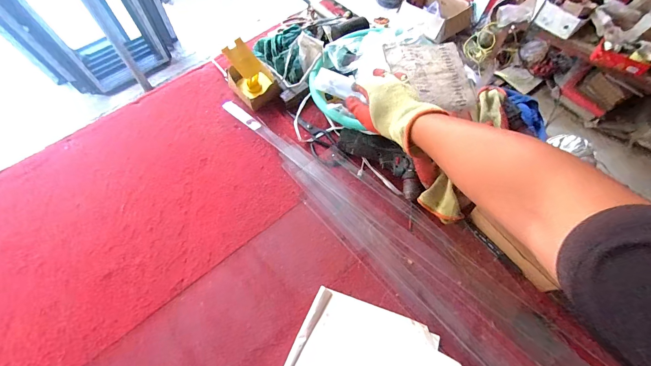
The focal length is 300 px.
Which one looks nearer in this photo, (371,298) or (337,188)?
(371,298)

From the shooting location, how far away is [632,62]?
152.2 cm

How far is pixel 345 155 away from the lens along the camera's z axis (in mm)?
720

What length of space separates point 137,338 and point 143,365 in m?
0.051

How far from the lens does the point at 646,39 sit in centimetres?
157.2

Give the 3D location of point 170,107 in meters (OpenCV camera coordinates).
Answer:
(-0.422, -0.204, 0.825)

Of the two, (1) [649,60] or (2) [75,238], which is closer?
(2) [75,238]

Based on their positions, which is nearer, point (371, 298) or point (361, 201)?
point (371, 298)

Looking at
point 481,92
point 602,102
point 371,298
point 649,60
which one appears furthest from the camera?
point 602,102

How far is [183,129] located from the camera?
78.6 centimetres

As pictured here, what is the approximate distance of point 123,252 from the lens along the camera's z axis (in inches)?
24.99

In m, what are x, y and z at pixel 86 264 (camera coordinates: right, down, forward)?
(-0.491, 0.168, 0.626)

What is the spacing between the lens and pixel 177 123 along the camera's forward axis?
801 millimetres

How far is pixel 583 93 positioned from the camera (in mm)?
1847

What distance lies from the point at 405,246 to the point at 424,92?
0.317 metres

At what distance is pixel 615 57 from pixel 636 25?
9.30 inches

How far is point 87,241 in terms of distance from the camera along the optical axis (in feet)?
2.124

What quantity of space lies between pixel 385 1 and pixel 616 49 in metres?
1.586

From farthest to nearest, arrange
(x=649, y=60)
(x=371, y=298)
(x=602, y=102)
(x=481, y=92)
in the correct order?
(x=602, y=102), (x=649, y=60), (x=481, y=92), (x=371, y=298)

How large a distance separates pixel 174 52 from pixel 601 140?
2.911 metres

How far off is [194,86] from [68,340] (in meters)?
0.652

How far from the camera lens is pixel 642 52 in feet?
4.885

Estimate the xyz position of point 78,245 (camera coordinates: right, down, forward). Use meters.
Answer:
(-0.524, 0.134, 0.646)
